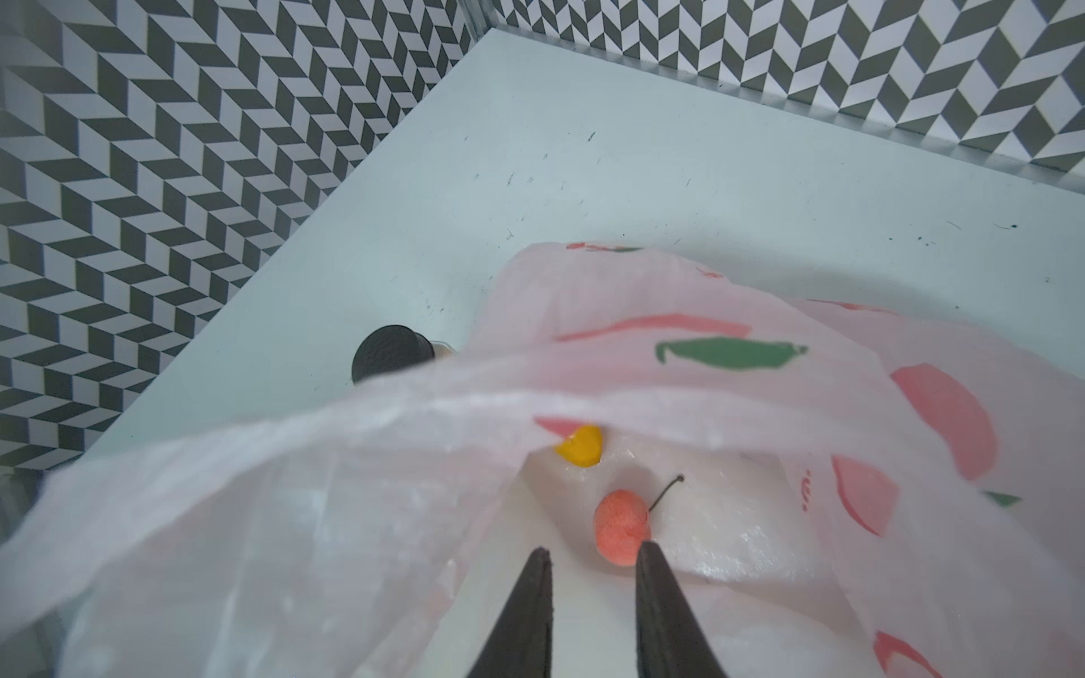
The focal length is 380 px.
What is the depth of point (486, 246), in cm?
35.9
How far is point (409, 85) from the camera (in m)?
0.54
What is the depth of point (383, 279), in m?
0.37
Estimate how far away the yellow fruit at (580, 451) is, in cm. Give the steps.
Physical span: about 2.8 cm
Edge pixels: (569, 461), (601, 434)
Span in the image = sqrt((601 - 569)^2 + (461 - 434)^2) = 42 px
Distance = focal length * physical span / span in the image = 380 * 2.8 / 42 = 25.3 cm
